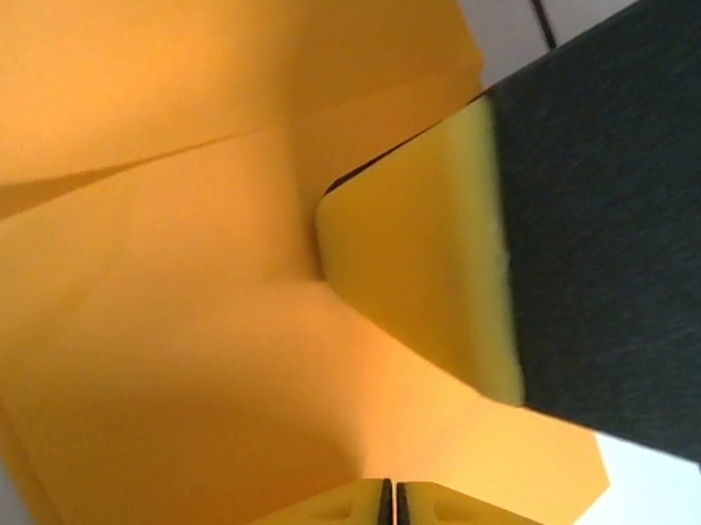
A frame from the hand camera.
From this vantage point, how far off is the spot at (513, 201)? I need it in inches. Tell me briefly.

Approximately 2.5 in.

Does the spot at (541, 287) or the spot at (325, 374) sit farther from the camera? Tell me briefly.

I think the spot at (325, 374).

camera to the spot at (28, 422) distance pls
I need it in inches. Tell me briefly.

Its depth is about 3.0 in.

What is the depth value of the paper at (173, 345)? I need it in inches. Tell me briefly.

The depth is 3.4 in.

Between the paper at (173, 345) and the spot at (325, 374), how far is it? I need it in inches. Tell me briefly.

Best guess: 1.0 in.

